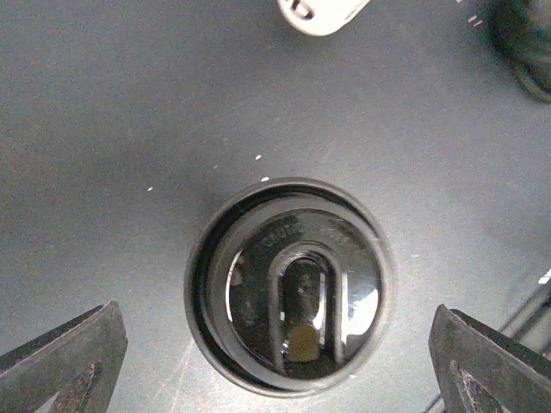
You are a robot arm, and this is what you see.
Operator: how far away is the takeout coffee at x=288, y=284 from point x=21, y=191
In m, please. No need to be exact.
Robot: Approximately 0.19 metres.
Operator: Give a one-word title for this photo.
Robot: Lid
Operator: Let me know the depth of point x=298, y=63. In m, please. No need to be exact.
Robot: Approximately 0.26 metres.
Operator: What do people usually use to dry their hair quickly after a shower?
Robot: A hair dryer
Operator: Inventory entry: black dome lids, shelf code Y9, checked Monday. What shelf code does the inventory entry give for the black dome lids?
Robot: The shelf code given is Y9.
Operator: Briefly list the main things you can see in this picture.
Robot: Round black lid, dark surface, gripper tips, pale object
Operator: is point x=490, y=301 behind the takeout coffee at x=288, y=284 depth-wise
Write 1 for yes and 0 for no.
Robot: 1
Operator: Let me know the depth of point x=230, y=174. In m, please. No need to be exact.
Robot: Approximately 0.24 metres.
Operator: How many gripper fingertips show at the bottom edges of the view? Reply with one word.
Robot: Two
